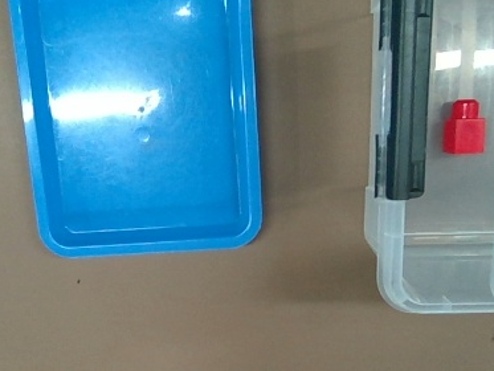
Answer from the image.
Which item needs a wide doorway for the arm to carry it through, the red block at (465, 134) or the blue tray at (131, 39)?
The blue tray.

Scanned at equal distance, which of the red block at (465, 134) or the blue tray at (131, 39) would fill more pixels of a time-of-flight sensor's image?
The blue tray.

